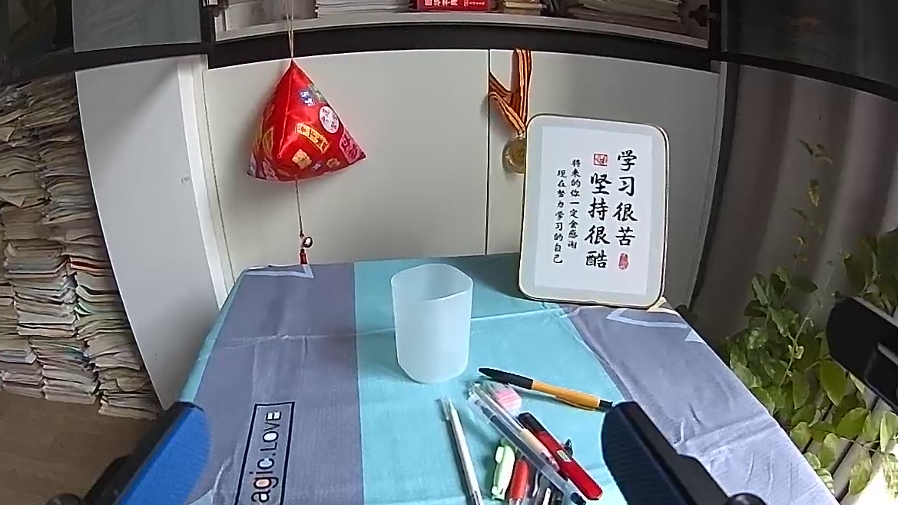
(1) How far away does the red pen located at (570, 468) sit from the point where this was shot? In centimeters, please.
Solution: approximately 32.2 cm
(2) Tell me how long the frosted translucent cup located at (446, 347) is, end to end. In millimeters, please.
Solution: approximately 118 mm
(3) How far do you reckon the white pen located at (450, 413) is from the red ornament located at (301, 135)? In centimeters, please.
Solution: approximately 47.7 cm
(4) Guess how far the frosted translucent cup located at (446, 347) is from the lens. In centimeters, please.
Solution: approximately 43.9 cm
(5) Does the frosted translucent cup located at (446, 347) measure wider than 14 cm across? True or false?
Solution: false
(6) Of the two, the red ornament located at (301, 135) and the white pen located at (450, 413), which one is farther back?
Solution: the red ornament
